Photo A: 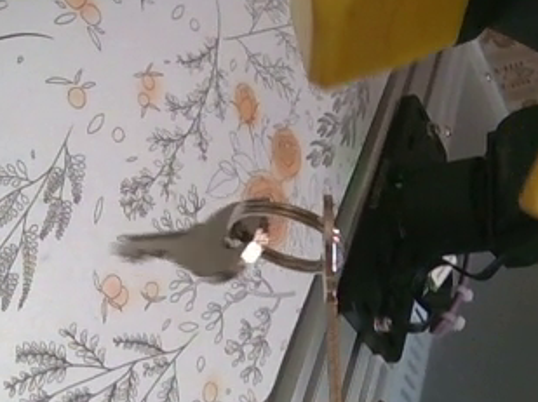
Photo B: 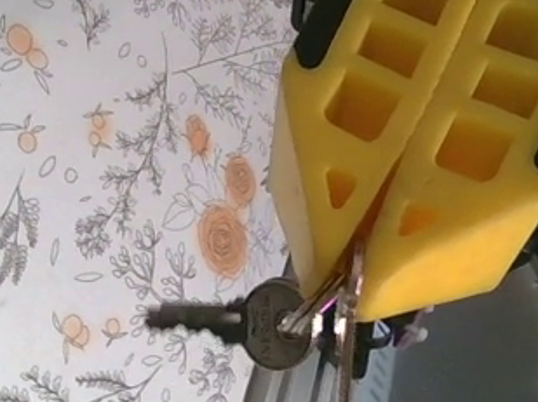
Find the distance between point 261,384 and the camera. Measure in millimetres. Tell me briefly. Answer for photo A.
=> Estimated at 328 mm.
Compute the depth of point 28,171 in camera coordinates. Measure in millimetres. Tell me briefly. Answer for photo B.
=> Approximately 268 mm.
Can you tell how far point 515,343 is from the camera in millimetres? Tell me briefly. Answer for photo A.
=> Looks like 646 mm.
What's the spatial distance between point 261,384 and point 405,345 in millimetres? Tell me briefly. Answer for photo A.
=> Straight line: 158 mm.
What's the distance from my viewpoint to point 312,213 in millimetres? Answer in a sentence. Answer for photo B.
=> That's 108 mm.
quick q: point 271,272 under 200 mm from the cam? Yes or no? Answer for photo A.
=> no
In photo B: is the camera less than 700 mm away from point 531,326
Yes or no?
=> no
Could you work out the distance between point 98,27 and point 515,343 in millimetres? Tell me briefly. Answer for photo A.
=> Estimated: 524 mm.
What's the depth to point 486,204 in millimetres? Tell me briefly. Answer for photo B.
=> Looks like 104 mm.
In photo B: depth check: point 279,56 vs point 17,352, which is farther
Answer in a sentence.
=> That's point 279,56.
